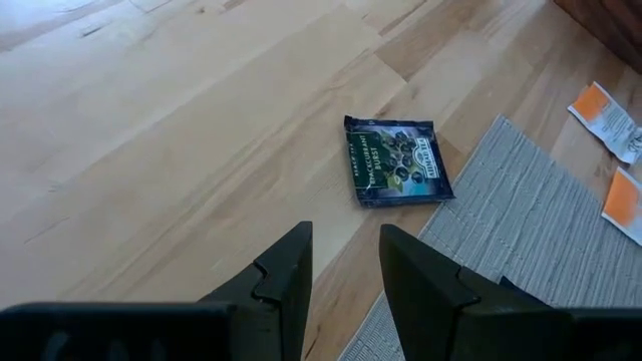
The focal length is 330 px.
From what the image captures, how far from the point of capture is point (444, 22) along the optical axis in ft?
1.02

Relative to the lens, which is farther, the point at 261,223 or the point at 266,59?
the point at 266,59

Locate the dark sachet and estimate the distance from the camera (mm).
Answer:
(397, 159), 227 mm

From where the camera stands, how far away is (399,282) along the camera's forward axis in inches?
3.42

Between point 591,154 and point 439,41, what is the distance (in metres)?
0.17

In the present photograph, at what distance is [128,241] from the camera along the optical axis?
0.17 m

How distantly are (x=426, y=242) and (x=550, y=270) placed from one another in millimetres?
101

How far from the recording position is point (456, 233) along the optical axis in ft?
0.73

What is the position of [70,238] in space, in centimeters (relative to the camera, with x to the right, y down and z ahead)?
(-12.6, 2.7, 16.0)

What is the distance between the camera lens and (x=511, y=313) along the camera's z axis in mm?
47

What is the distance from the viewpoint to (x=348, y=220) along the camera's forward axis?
206 mm

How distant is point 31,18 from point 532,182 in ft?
1.21

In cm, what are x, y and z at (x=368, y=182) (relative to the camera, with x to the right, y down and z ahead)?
(3.0, -0.1, 21.5)

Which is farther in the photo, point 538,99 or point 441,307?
point 538,99

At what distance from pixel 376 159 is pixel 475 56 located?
0.556 ft

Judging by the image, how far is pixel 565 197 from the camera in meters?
0.27

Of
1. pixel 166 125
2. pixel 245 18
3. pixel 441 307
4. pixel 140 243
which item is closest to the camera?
pixel 441 307

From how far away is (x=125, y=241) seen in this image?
16.6 cm
